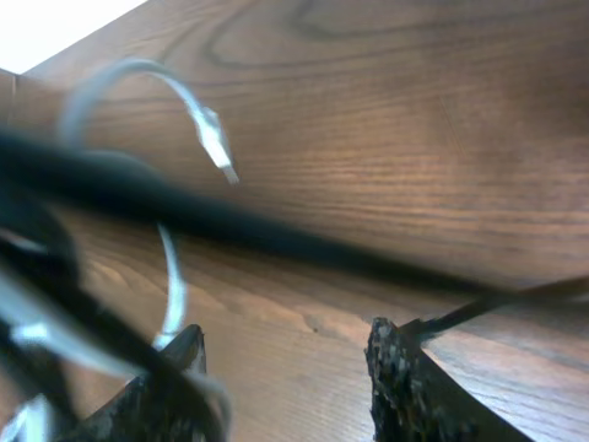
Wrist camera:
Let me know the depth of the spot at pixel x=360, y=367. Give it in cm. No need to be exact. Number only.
26

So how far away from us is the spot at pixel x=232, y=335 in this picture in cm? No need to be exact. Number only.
33

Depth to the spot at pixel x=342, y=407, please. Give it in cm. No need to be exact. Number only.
26

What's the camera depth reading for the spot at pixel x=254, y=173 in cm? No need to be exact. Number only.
34

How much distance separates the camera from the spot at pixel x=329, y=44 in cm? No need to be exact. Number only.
30

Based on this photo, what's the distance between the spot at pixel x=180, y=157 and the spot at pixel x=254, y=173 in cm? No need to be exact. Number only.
11

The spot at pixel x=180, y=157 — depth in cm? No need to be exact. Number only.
40

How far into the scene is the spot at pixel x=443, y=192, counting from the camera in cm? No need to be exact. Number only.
24

